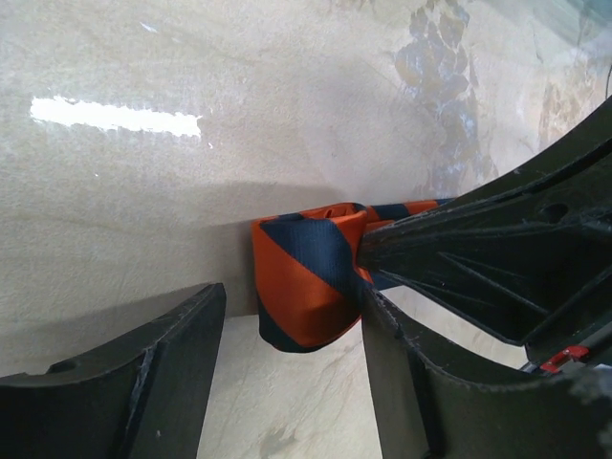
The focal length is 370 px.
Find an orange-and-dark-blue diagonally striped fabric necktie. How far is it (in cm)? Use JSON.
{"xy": [311, 281], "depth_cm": 14.0}
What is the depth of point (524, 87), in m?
0.322
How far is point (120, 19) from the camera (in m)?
0.118
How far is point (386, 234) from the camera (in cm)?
16.4
